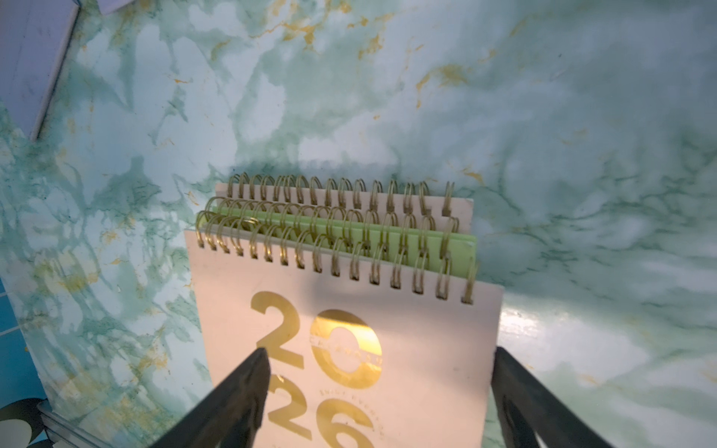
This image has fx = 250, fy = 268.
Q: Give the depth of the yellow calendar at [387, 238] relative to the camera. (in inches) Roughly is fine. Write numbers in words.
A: four inches
